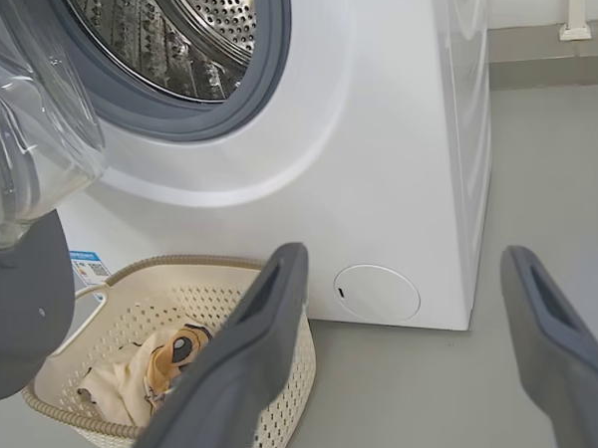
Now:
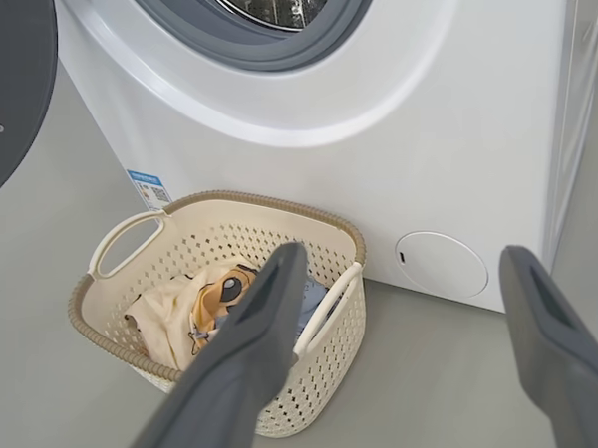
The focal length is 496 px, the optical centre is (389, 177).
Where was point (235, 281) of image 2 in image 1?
[184, 340]
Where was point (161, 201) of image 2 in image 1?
[100, 276]
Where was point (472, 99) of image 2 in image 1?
[379, 144]
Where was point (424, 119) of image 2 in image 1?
[341, 166]
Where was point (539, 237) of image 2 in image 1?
[457, 256]
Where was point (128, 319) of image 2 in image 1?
[81, 393]
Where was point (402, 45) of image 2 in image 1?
[313, 105]
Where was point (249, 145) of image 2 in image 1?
[184, 210]
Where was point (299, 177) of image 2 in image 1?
[235, 233]
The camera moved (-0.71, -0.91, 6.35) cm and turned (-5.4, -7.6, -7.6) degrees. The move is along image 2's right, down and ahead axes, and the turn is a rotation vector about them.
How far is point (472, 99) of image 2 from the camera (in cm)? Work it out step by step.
In image 1: (379, 144)
Lens distortion: small
Without the rotation = (379, 144) rotated by (5.4, 7.6, 7.6) degrees = (453, 100)
Disparity in x = 453 − 472 = -19 px
Pixels from centre = 453 − 389 = 64 px
Depth = (focal length × move right − pixels from centre × move ahead) / disparity = (496 × (-0.71) − 64 × 6.35) / (-19) = (-352.16 − 406.4) / (-19) = -758.56 / (-19) = 39.9 cm
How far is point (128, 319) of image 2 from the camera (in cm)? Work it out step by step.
In image 1: (81, 393)
Lens distortion: too large to triangulate
Estimated depth ≈ 54.2 cm
